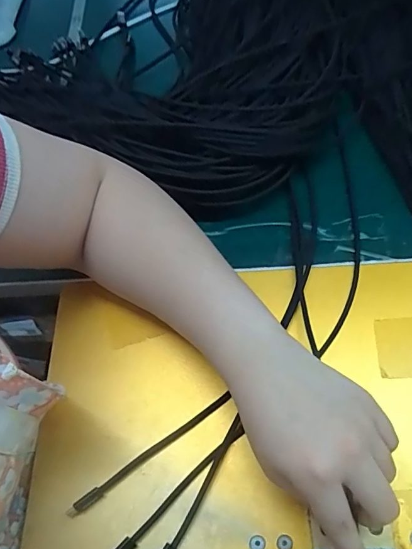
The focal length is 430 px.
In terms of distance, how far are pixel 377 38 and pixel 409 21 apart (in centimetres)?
4.2

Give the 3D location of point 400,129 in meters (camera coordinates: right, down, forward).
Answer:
(0.186, -0.128, 0.429)

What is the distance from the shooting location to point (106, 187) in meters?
0.341

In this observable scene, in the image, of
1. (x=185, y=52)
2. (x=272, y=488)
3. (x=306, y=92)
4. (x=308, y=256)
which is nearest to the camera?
(x=272, y=488)

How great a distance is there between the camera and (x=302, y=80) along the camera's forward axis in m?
0.453

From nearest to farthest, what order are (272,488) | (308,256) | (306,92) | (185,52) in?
(272,488), (308,256), (306,92), (185,52)

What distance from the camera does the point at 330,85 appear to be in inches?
18.01

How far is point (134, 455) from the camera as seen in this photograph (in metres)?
0.293

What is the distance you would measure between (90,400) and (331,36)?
0.427 m

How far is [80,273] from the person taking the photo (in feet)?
1.271

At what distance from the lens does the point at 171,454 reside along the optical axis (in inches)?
11.45

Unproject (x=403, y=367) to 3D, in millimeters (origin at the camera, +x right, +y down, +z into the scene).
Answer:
(150, 74, 309)

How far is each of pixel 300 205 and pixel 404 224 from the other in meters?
0.093

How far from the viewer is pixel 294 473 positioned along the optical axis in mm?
211

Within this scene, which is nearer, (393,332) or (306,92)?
(393,332)

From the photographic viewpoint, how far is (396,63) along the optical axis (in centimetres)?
47.8

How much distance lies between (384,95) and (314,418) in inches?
14.40

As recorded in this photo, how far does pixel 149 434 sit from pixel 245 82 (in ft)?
1.137

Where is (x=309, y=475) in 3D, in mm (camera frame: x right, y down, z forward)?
(55, 107, 206)

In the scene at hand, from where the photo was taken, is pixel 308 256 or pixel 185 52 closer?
pixel 308 256

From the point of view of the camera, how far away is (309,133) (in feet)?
1.418

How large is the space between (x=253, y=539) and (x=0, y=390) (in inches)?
7.08
